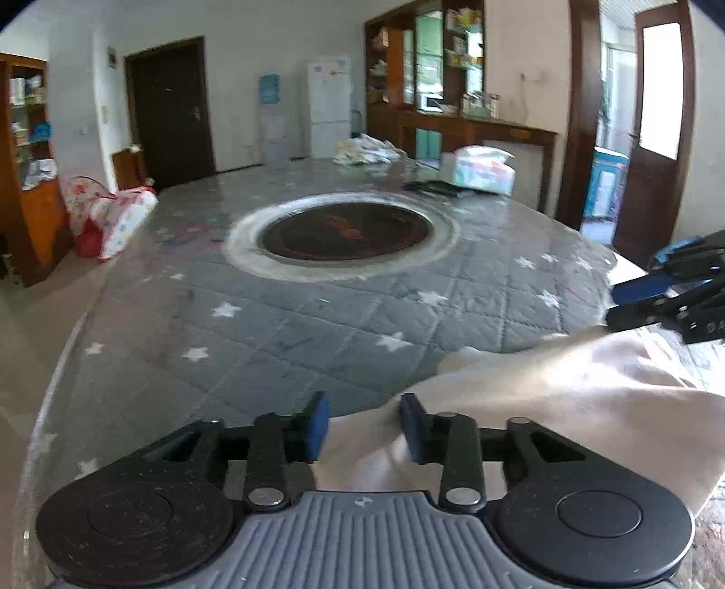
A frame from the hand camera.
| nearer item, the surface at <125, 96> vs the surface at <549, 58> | the surface at <549, 58> |
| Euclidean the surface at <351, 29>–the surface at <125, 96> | 2.94 meters |
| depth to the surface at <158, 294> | 0.31 meters |
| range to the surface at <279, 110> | 3.47 meters |
